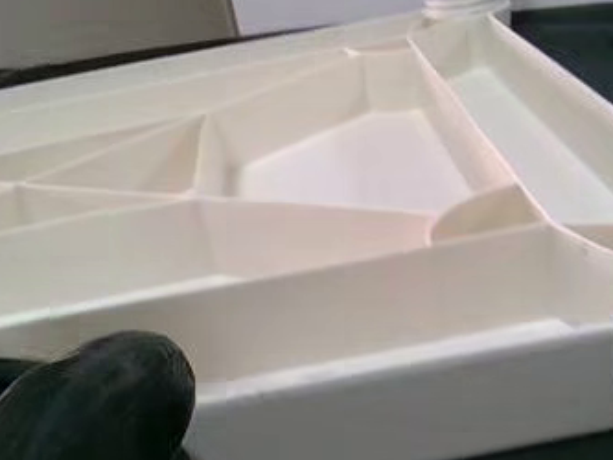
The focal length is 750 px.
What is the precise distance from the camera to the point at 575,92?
0.294 meters

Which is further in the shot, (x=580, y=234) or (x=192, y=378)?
(x=580, y=234)

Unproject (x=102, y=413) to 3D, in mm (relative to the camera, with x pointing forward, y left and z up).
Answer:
(75, 20, -18)

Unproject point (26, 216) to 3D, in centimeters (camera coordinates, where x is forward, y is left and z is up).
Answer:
(27.5, 10.1, 0.5)

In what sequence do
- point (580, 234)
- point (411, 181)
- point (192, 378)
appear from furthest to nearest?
point (411, 181) → point (580, 234) → point (192, 378)

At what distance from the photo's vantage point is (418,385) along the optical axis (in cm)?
16.7

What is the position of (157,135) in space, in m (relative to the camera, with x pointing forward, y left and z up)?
(0.323, 0.063, 0.040)

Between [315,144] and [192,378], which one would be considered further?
[315,144]

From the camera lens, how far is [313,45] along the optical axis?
0.409 m

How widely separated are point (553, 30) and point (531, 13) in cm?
1.6

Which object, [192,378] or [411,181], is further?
[411,181]

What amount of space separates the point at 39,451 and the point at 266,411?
4.14 inches

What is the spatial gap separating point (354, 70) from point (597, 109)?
14.3 cm

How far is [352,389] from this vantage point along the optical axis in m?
0.166

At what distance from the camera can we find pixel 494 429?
0.174 m

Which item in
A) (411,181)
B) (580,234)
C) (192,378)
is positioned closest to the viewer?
(192,378)

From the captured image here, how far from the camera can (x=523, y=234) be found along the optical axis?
0.600 ft

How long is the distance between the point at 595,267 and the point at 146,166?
0.653ft

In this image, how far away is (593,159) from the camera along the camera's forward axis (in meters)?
0.278

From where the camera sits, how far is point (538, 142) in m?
0.326

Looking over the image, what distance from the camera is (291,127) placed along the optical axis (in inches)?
14.19

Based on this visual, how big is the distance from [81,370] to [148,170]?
0.246 m
